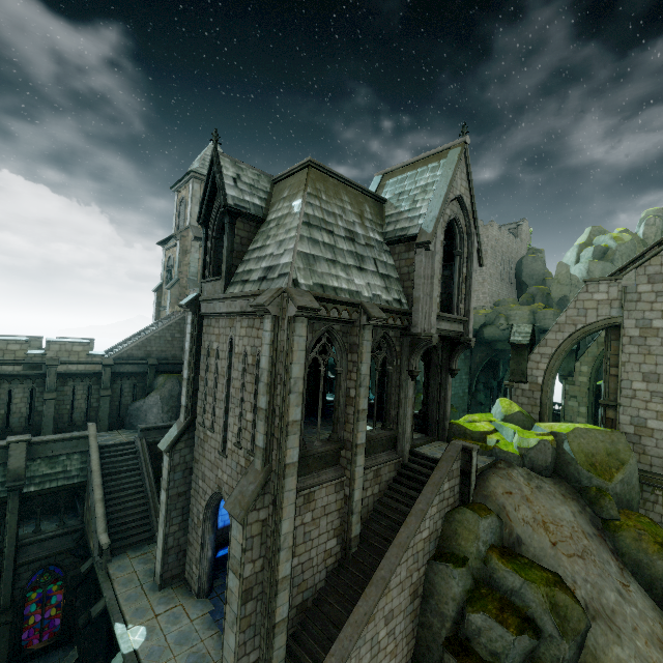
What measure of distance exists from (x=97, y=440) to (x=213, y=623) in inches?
544

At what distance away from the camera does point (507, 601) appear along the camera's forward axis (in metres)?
11.0

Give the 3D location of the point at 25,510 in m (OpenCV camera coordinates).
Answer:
(-18.53, 10.81, 20.06)

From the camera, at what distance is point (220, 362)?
13.8m

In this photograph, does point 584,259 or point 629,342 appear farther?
point 584,259

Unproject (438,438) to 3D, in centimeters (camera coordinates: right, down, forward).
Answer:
(564, 564, 1744)

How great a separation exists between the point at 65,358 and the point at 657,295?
3303 cm

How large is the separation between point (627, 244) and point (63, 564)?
51.0 meters

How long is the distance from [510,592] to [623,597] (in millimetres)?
3857

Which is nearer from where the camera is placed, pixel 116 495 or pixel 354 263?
pixel 354 263

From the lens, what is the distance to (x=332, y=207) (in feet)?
46.0

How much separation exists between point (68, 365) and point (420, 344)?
22.0 m

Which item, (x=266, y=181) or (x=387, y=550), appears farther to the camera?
(x=266, y=181)

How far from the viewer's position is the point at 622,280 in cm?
1641

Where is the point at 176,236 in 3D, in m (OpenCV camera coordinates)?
(-14.09, -8.62, 30.16)

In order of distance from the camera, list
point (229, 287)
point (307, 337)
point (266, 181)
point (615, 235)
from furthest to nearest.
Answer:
point (615, 235), point (266, 181), point (229, 287), point (307, 337)

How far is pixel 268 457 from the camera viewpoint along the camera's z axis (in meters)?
10.2

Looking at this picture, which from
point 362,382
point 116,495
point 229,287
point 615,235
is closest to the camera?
point 362,382

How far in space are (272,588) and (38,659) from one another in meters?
17.9

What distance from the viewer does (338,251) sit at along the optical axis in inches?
513

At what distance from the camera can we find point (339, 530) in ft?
40.4

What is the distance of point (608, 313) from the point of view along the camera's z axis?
16.7 meters

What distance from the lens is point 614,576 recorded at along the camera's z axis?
1165 centimetres
